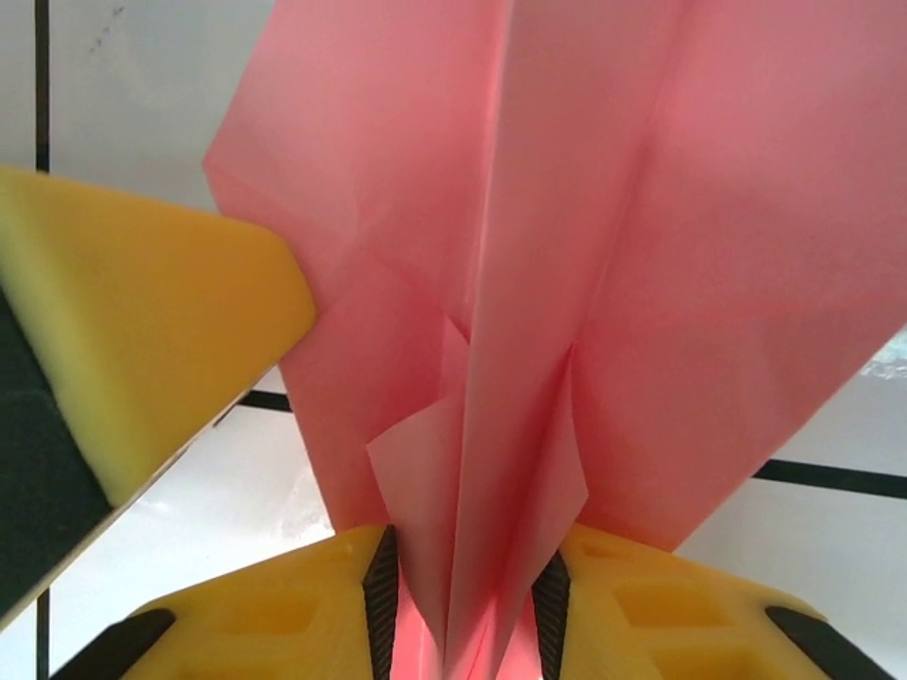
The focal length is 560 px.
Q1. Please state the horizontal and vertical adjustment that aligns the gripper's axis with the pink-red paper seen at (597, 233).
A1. Right: 2.3 centimeters; up: 4.6 centimeters

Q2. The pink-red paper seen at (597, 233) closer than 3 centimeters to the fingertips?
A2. No

